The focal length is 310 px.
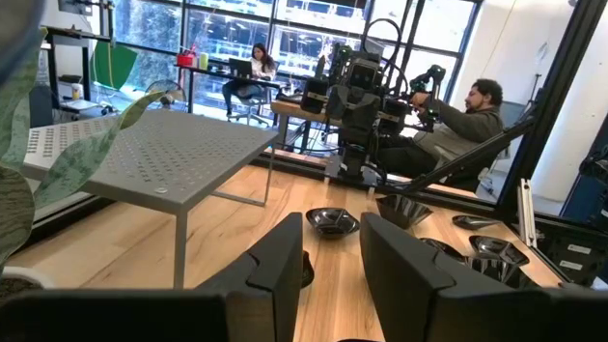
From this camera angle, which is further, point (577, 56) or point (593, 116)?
point (593, 116)

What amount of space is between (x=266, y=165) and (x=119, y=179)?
0.523 meters

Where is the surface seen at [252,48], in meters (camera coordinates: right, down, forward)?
(-0.706, -1.669, 4.279)

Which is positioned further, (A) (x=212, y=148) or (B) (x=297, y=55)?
(B) (x=297, y=55)

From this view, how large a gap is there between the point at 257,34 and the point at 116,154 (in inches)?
171.14

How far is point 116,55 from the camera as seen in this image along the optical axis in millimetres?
3997

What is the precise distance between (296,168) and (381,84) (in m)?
0.285

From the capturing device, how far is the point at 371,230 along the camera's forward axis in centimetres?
9.3

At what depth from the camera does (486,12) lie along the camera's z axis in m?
3.807

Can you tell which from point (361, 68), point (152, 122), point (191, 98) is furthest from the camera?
point (191, 98)

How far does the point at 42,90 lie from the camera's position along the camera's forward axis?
281.8 cm

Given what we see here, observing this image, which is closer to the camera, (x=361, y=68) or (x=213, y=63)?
(x=361, y=68)

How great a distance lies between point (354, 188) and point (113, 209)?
1.599 feet

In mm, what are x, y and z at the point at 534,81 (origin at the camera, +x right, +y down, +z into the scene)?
(2900, -1125, 3892)

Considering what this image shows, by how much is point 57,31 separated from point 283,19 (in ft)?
8.334

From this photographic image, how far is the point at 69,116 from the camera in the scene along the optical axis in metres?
3.343

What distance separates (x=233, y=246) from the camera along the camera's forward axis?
0.427 metres

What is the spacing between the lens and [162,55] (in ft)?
14.386

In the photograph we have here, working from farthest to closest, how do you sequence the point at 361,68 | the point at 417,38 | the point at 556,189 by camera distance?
the point at 417,38, the point at 556,189, the point at 361,68

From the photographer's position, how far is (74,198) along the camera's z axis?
0.446 m

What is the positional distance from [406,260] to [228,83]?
4.572m

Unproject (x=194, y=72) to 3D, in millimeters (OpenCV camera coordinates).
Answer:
(-1526, -1365, 4355)

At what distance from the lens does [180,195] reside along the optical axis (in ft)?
0.805
